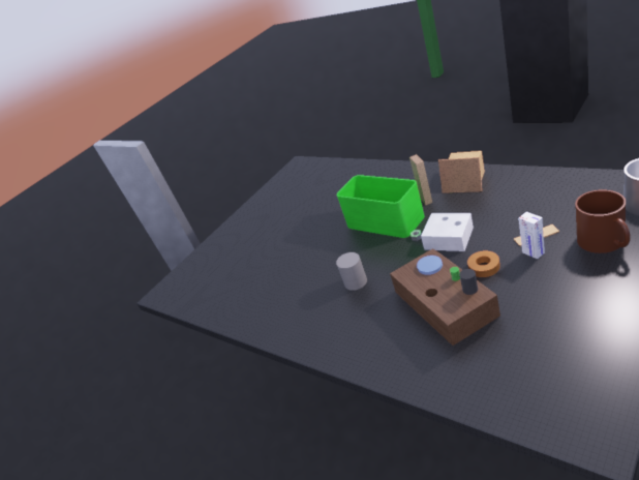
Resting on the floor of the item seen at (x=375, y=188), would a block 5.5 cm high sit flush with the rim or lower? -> Yes
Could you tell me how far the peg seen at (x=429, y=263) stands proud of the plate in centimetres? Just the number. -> 0.8
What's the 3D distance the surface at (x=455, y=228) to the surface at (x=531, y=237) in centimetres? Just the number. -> 18.3
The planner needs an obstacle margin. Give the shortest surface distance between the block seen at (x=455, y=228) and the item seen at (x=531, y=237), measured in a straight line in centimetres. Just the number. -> 12.9
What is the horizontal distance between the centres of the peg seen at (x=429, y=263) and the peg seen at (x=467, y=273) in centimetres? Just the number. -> 11.9
